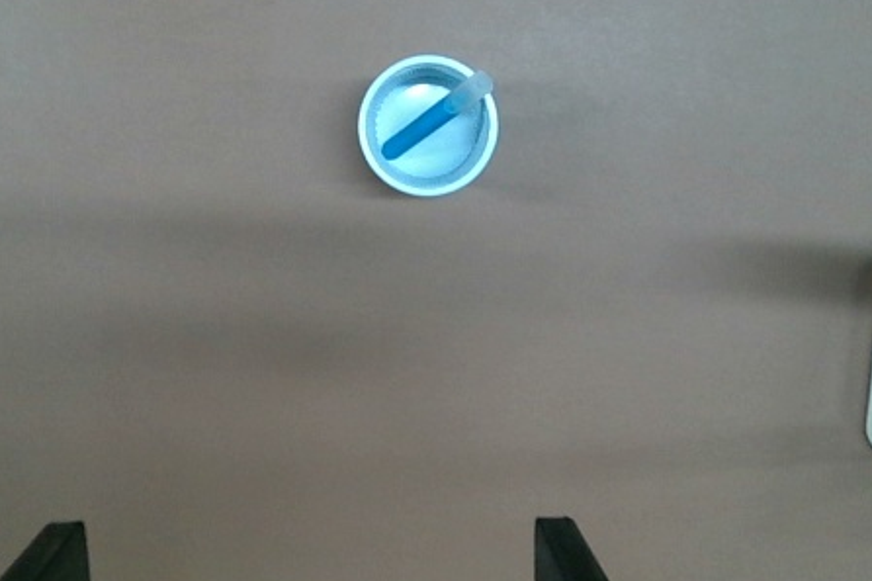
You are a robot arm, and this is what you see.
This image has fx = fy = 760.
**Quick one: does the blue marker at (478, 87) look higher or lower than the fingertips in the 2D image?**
Higher.

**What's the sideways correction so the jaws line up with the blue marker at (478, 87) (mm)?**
Right: 85 mm.

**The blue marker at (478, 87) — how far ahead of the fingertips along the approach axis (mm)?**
Roughly 319 mm.

